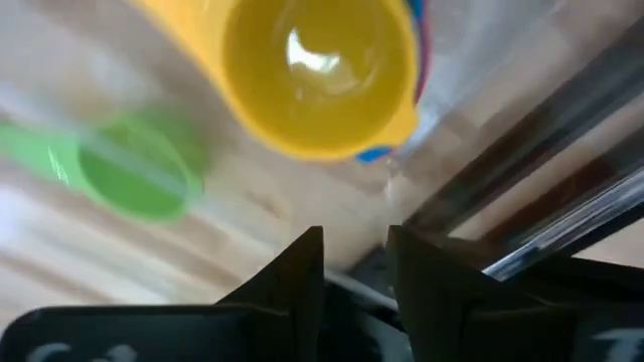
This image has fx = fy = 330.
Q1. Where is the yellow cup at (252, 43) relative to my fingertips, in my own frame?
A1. Left 4 cm, then up 6 cm, then forward 5 cm.

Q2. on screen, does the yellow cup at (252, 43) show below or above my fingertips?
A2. Above.

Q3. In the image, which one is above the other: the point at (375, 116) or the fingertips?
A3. The point at (375, 116).

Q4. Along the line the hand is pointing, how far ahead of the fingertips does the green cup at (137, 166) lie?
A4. About 11 cm.

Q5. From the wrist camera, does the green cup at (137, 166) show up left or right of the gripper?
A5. Left.

